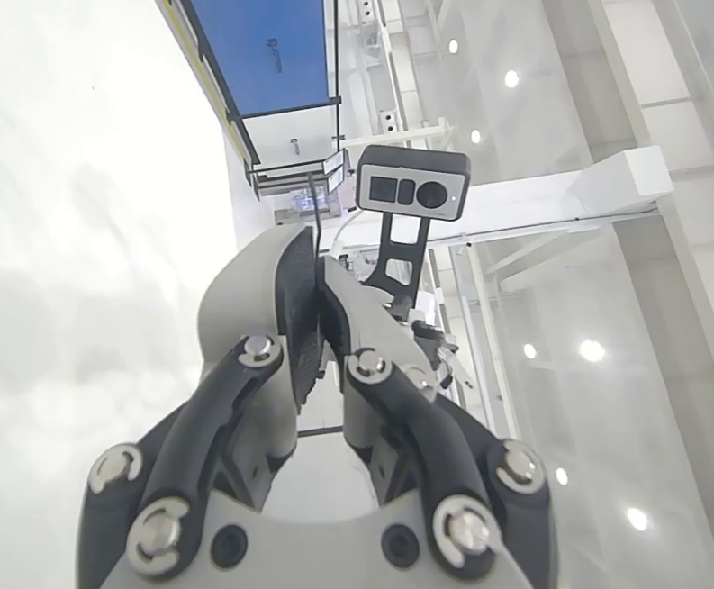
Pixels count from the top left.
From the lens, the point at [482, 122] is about 445 centimeters away.
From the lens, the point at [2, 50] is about 18 centimeters away.
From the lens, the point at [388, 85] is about 441 centimeters away.
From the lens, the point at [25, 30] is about 20 centimeters away.
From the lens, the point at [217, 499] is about 7 centimeters away.
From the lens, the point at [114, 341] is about 29 centimeters away.
